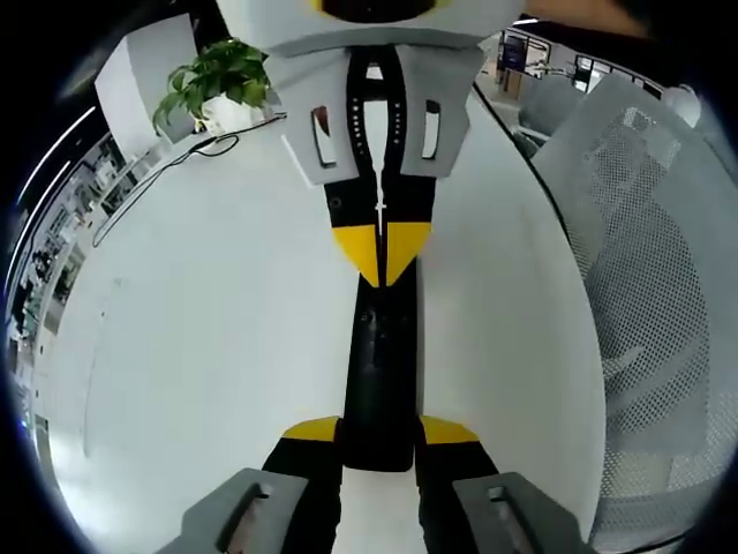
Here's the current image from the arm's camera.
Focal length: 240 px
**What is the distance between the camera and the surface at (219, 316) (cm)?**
16.9 centimetres

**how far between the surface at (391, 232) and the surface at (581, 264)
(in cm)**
18.7 centimetres

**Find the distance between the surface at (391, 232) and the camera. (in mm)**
136 millimetres

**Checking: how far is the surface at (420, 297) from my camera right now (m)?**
0.167 metres

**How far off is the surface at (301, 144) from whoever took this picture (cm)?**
9.6 centimetres

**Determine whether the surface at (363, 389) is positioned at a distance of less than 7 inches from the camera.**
yes

